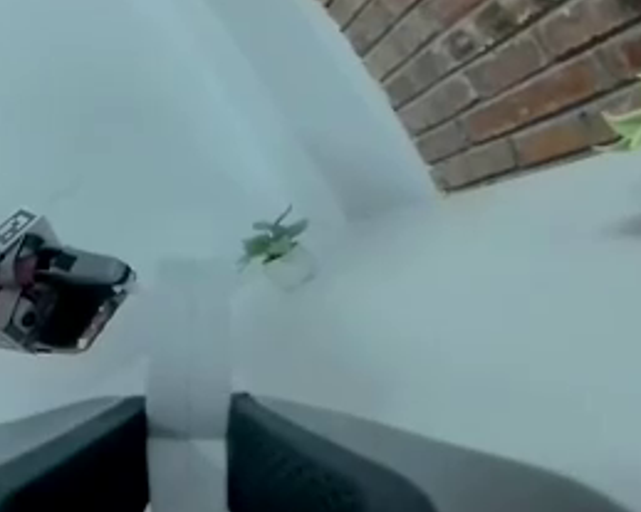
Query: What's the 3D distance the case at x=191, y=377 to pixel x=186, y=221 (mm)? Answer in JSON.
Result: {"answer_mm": 591}
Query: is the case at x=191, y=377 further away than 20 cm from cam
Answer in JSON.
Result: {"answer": false}
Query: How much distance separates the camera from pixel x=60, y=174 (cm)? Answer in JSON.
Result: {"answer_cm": 53.6}
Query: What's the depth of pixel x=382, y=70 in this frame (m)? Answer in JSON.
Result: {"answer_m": 0.645}
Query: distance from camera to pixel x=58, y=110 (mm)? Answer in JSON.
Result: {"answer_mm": 537}
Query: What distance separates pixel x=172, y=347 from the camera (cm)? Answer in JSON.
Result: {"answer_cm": 10.1}
